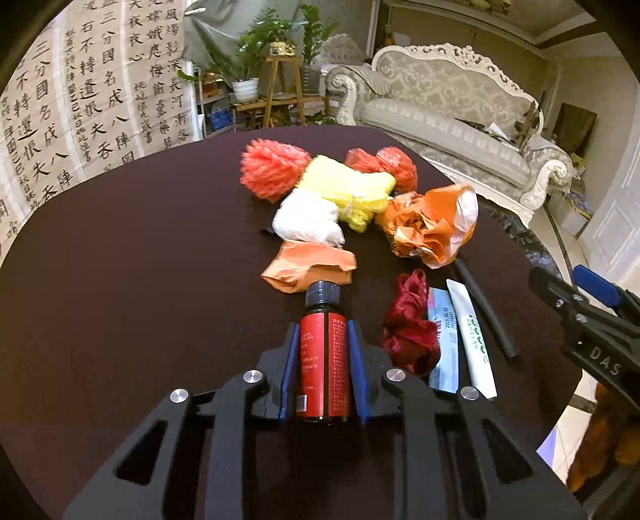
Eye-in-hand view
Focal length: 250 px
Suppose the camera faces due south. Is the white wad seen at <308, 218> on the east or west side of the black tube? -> east
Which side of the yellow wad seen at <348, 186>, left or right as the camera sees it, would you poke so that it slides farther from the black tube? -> right
